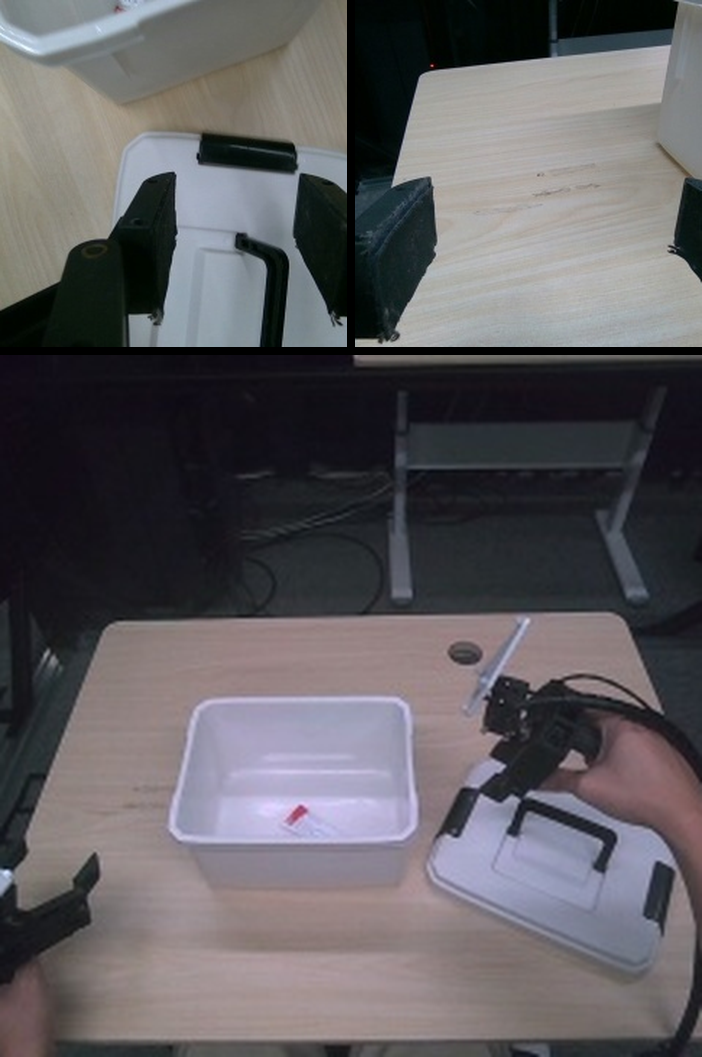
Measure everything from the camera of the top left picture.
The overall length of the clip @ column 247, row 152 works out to 6.8 cm.
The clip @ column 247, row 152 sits 21.7 cm from the camera.
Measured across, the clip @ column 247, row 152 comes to 2.1 cm.
